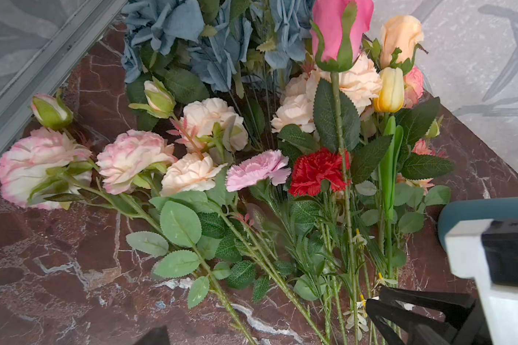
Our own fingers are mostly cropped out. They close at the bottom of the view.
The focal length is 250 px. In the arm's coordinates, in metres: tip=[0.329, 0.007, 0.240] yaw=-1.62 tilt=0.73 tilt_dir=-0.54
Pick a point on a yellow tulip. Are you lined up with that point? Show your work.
Yellow tulip: at (389, 101)
Where the gripper would land if lowered vertically: (220, 276)
Gap right in the image: about 0.157 m
Gap up in the image: about 0.175 m
Image right, in the arm's axes = (cos(yaw), sin(yaw)) = (cos(-1.62), sin(-1.62)) = (-0.049, -0.999)
Image up, in the arm's axes = (-sin(yaw), cos(yaw)) = (0.999, -0.049)
Move = gap right * image right + gap up * image up = 0.157 * (-0.049, -0.999) + 0.175 * (0.999, -0.049) = (0.167, -0.165) m
Target = tip + move = (0.329, 0.007) + (0.167, -0.165) = (0.496, -0.158) m
Length of the move = sqrt(0.167^2 + (-0.165)^2) = 0.235 m
Lined up (within 0.02 m)? 0.235 >= 0.02, so no
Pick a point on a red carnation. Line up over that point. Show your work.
Red carnation: at (318, 167)
Where the gripper would land if lowered vertically: (220, 276)
Gap right in the image: about 0.077 m
Gap up in the image: about 0.103 m
Image right, in the arm's axes = (cos(yaw), sin(yaw)) = (cos(-1.62), sin(-1.62)) = (-0.049, -0.999)
Image up, in the arm's axes = (-sin(yaw), cos(yaw)) = (0.999, -0.049)
Move = gap right * image right + gap up * image up = 0.077 * (-0.049, -0.999) + 0.103 * (0.999, -0.049) = (0.099, -0.082) m
Target = tip + move = (0.329, 0.007) + (0.099, -0.082) = (0.428, -0.075) m
Length of the move = sqrt(0.099^2 + (-0.082)^2) = 0.129 m
Already lined up (within 0.02 m)? 0.129 >= 0.02, so no
